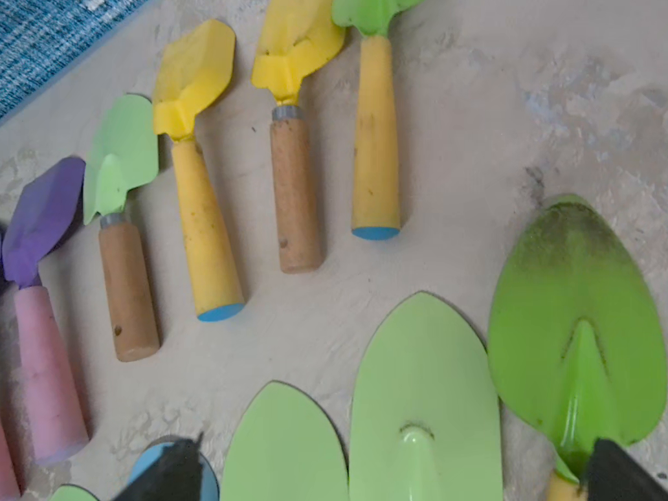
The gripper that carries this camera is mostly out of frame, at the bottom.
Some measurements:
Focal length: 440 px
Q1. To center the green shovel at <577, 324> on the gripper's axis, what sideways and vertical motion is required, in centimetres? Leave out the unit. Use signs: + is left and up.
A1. [-7.2, -2.3]

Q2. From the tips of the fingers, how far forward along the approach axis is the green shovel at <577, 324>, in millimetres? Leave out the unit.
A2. 78

